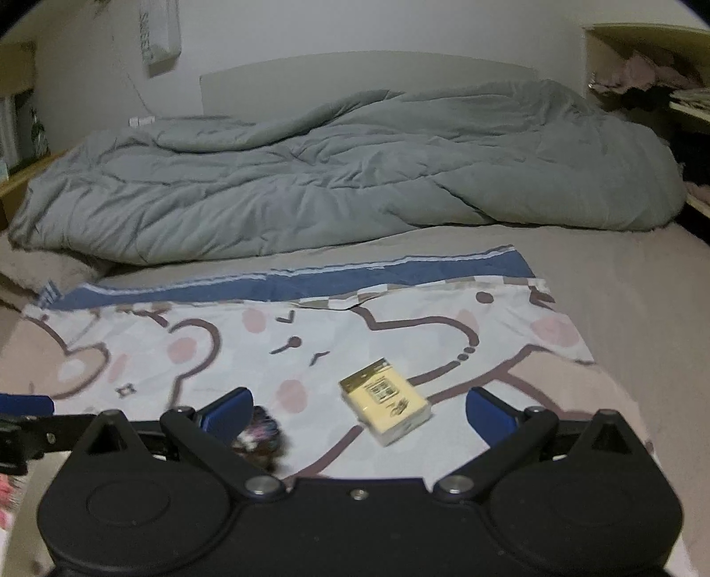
* **grip width for the box:** 5.5 centimeters
* **nearer of the beige sheet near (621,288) and the box:** The box
